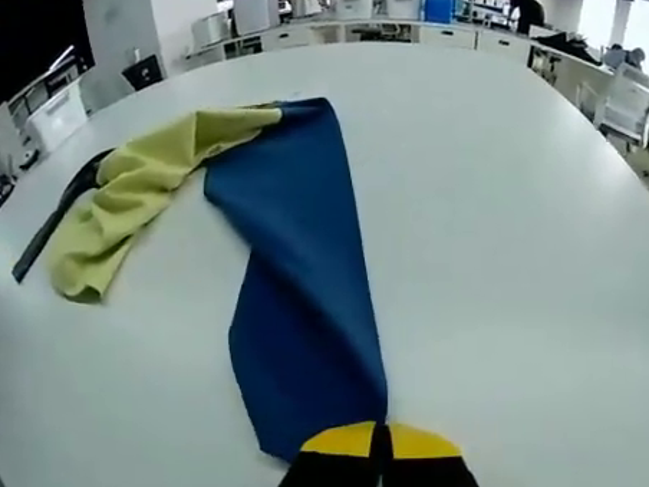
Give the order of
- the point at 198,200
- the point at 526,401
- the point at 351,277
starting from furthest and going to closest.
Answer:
the point at 198,200
the point at 351,277
the point at 526,401

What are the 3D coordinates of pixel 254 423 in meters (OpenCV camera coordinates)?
(-0.034, 0.078, 0.115)

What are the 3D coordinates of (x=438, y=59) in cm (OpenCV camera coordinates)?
(23.7, -43.5, 57.0)

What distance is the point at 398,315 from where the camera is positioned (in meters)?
0.151

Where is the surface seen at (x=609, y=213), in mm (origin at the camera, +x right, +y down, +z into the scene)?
(251, -39, 182)

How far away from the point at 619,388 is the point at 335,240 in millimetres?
195

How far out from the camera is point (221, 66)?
2.680 feet

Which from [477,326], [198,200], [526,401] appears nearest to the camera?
[526,401]

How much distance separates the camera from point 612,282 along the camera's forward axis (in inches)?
5.37

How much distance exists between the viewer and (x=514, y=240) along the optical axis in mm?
174

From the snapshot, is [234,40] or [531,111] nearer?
[531,111]

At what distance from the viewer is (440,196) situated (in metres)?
0.214

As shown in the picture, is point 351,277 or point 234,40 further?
point 234,40

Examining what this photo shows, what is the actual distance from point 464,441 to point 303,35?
8.002 feet

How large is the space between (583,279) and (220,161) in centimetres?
32.5

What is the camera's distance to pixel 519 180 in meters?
0.221

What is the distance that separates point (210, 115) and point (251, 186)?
0.321 feet

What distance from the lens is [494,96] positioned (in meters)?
0.378

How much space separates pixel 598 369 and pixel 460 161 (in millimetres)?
204

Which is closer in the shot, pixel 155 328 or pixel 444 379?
pixel 444 379

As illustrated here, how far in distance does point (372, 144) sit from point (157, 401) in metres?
0.271

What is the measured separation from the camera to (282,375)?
0.417 feet

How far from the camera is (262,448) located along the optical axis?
0.352 feet
